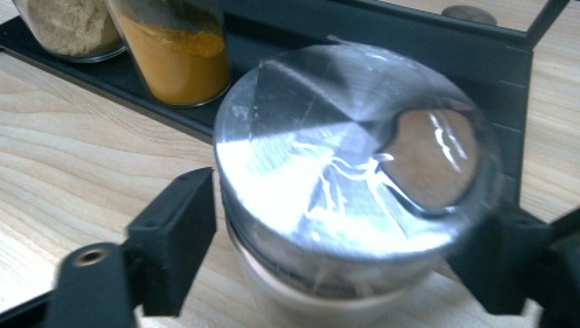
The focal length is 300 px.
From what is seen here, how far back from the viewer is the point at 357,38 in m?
0.222

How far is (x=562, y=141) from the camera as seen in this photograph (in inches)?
7.06

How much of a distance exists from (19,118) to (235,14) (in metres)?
0.166

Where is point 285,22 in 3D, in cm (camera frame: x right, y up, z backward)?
(-0.3, 11.3, -23.4)

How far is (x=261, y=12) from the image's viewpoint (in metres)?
0.242

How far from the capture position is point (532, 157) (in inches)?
6.72

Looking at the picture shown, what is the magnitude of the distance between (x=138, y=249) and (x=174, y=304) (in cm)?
1.4

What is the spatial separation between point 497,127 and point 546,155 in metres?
0.034

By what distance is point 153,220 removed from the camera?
0.065m

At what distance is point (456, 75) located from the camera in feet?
0.648

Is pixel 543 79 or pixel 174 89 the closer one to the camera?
pixel 174 89

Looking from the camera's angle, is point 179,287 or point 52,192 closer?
point 179,287

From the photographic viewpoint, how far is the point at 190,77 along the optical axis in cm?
16.1

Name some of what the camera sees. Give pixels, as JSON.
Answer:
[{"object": "shiny metal lid", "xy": [349, 157]}]

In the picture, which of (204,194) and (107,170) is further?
(107,170)

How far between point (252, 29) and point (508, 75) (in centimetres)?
18.3

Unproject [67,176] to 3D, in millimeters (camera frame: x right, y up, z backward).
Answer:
(-120, -6, -160)

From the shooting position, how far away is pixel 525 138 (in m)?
0.180
